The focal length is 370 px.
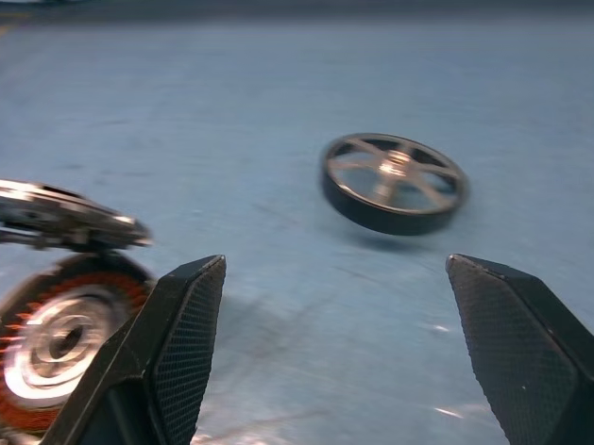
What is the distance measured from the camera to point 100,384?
60 millimetres

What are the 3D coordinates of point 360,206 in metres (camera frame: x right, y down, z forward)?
(0.038, -0.009, 0.228)

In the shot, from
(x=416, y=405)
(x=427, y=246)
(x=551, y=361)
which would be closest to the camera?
(x=551, y=361)

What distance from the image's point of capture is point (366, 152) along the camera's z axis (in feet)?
0.871

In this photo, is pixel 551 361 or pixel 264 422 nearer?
pixel 551 361

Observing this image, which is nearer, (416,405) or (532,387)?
(532,387)

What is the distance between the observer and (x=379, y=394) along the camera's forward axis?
0.171 m

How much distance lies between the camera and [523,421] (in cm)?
7.1

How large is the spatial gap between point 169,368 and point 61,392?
0.135m

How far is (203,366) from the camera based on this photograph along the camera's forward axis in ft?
0.281

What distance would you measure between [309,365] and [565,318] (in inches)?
5.26

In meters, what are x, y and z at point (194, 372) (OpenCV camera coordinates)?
(-0.022, 0.032, 0.078)

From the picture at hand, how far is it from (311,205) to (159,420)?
0.672 ft

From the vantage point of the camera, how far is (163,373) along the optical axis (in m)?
0.064

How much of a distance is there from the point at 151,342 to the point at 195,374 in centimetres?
1.8

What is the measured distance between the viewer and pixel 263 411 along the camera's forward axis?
17.0 cm

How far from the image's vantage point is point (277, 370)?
0.183 m
